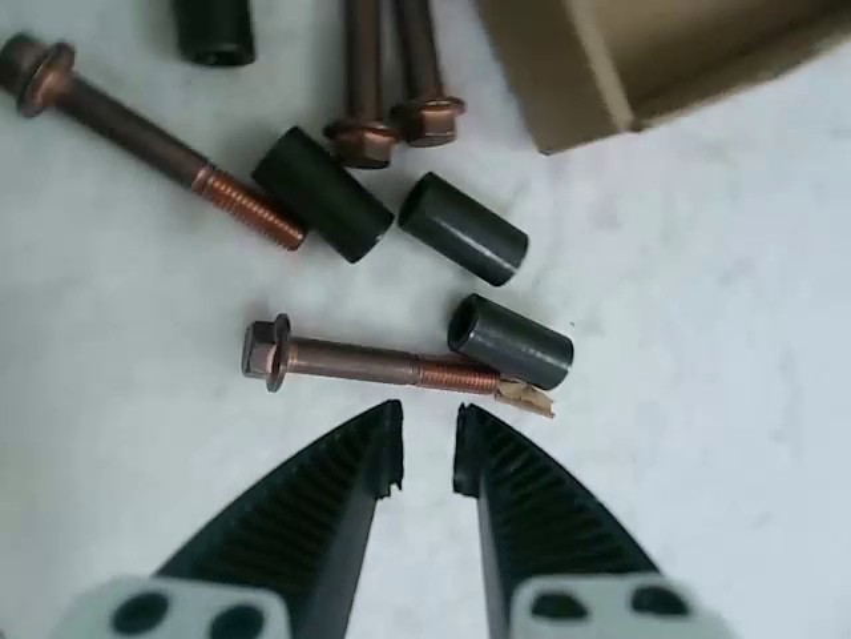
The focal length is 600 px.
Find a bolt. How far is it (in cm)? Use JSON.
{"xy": [358, 361], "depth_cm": 16.8}
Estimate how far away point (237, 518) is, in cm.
9.0
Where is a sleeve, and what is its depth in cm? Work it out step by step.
Pixel: (511, 342)
Endpoints: (453, 317), (568, 372)
Size in the image = sqrt((568 - 453)^2 + (372 - 317)^2) = 127 px
True size ≈ 3.9 cm
Depth = focal length * true size / size in the image = 600 * 3.9 / 127 = 18.4 cm
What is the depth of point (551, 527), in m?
0.087
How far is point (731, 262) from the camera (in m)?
0.214
